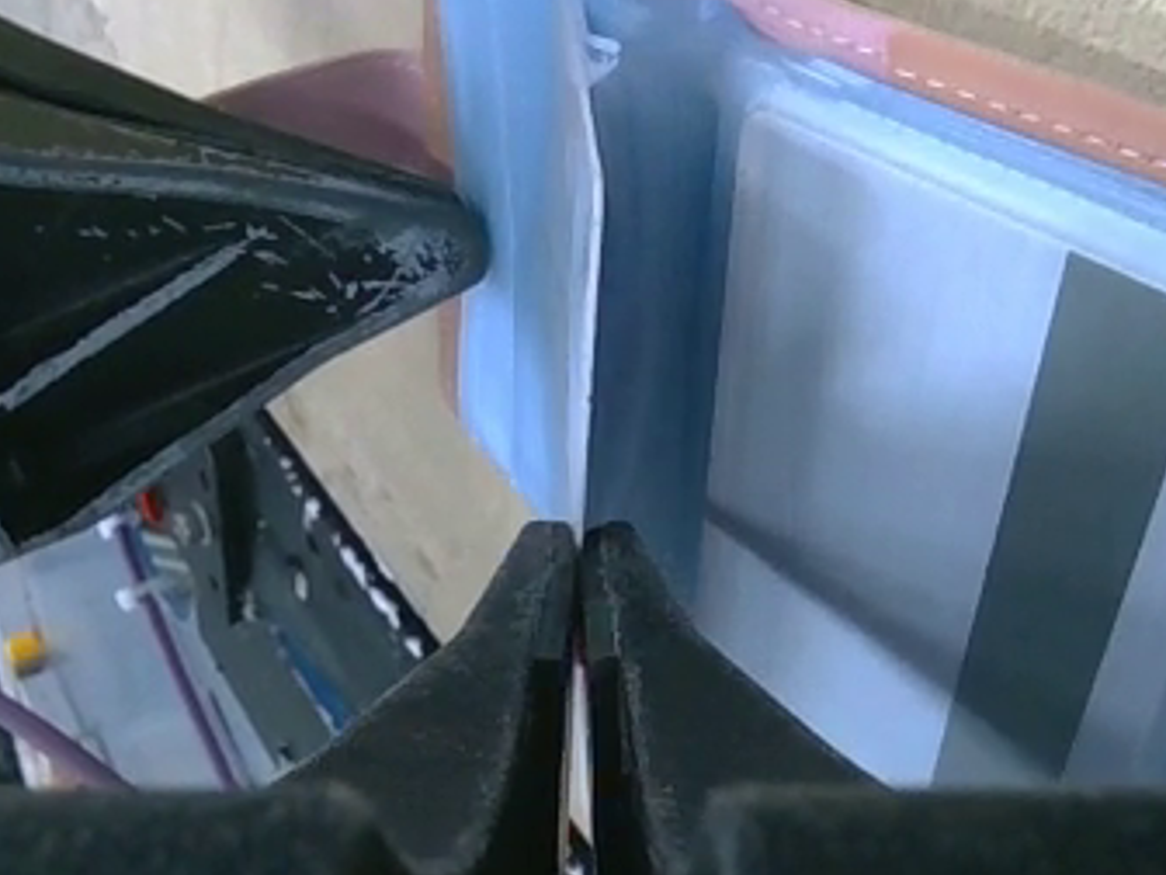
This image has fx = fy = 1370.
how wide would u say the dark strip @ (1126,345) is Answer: Around 13 millimetres
